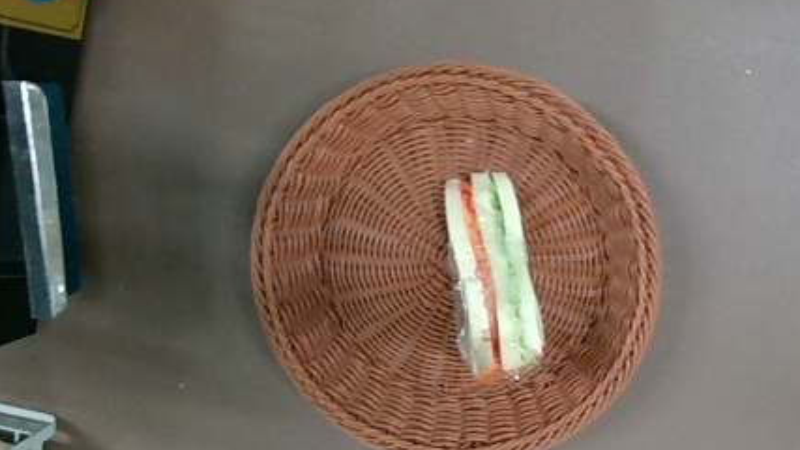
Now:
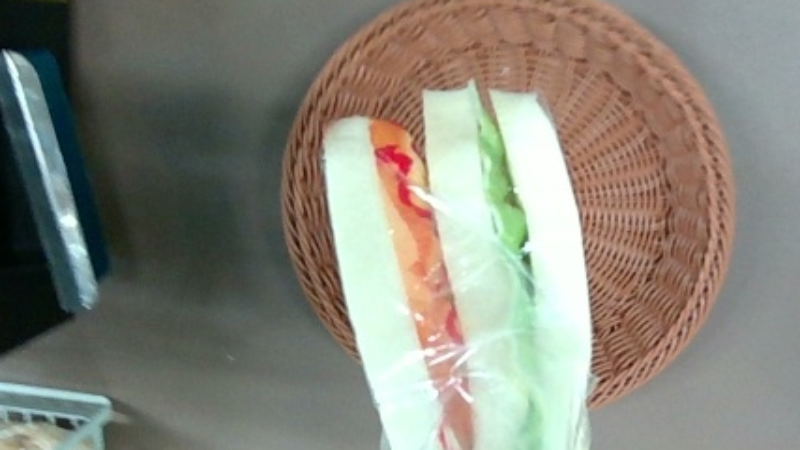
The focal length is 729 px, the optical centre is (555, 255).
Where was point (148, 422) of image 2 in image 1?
[90, 444]
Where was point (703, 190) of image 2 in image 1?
[635, 261]
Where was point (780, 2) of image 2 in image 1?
[713, 106]
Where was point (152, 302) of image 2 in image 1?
[113, 325]
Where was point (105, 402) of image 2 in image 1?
[51, 420]
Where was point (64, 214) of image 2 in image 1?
[49, 229]
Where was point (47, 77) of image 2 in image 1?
[53, 105]
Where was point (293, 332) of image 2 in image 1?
[245, 365]
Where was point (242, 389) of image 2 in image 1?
[188, 417]
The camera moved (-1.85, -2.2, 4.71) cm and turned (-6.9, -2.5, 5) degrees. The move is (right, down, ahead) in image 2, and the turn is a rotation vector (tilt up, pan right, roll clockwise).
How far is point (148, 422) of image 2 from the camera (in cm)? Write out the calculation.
Same point in image 1: (90, 444)
Lens distortion: small
Corrected for the turn = (90, 444) rotated by (6.9, 2.5, -5) degrees = (158, 385)
Disparity in y = 385 - 422 = -37 px
Pixels from centre = 385 - 255 = 130 px
Depth = (focal length · move down - pixels from centre · move ahead) / disparity = (729 · (-2.2) - 130 · 4.71) / (-37) = (-1603.8 - 612.3) / (-37) = -2216.1 / (-37) = 59.9 cm
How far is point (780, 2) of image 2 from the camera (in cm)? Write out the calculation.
Same point in image 1: (713, 106)
Lens distortion: small
Corrected for the turn = (713, 106) rotated by (6.9, 2.5, -5) degrees = (734, -6)
Disparity in x = 734 - 780 = -46 px
Pixels from centre = 734 - 555 = 179 px
Depth = (focal length · move right - pixels from centre · move ahead) / disparity = (729 · (-1.85) - 179 · 4.71) / (-46) = (-1348.65 - 843.09) / (-46) = -2191.74 / (-46) = 47.6 cm
